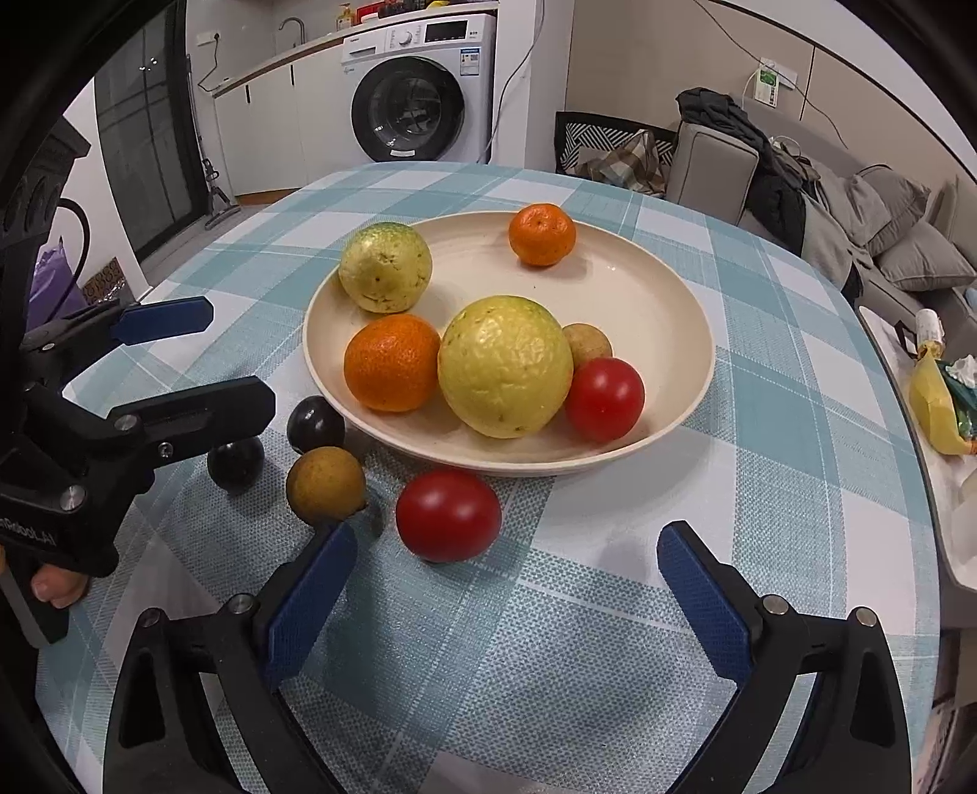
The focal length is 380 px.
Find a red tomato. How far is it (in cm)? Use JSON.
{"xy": [449, 517], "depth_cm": 10.7}
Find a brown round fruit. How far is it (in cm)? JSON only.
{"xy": [326, 485], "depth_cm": 10.6}
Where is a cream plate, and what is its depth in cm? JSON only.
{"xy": [642, 293], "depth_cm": 21.3}
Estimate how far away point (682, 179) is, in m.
0.823
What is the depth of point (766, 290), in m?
0.260
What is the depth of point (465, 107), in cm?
101.0
